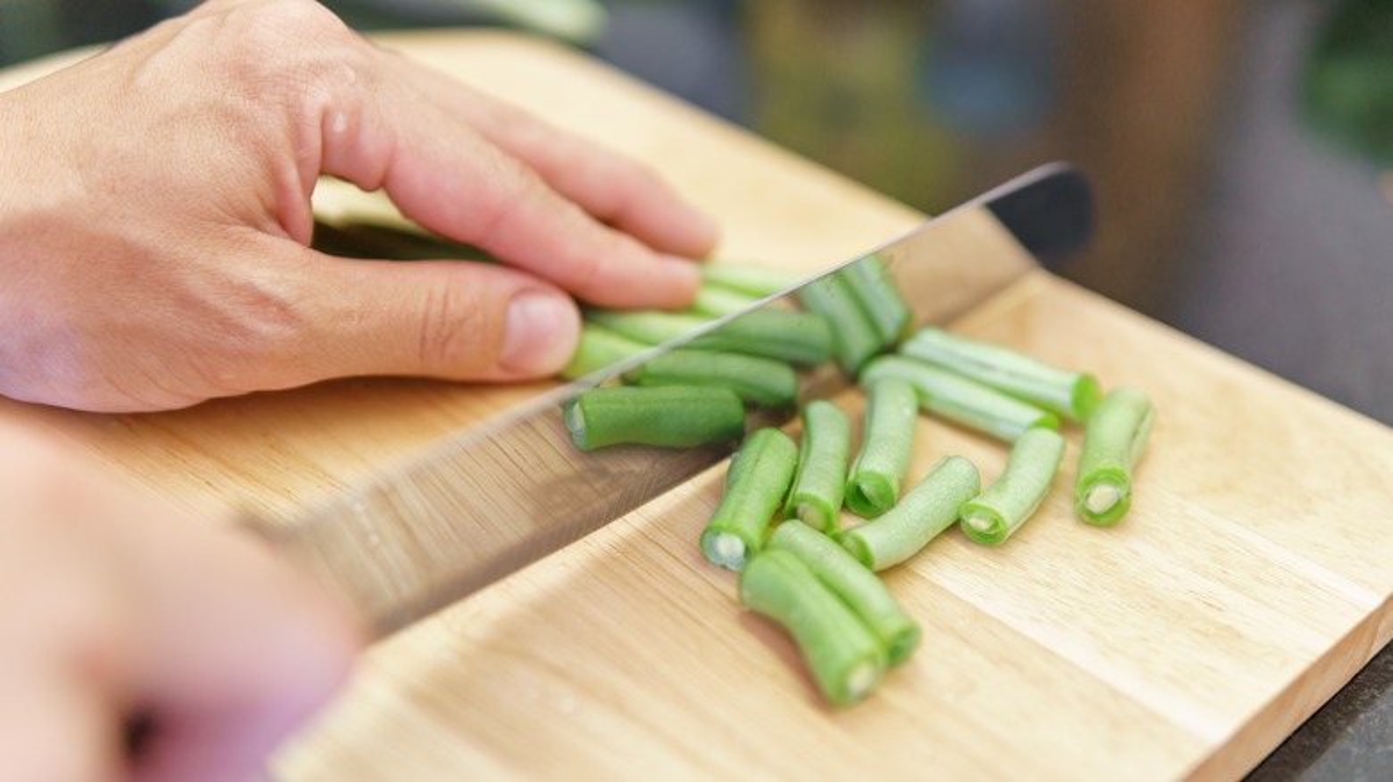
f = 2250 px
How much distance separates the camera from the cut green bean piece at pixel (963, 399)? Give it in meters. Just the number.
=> 0.482
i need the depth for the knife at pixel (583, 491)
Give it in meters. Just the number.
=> 0.439
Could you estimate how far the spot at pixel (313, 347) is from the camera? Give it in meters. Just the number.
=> 0.461
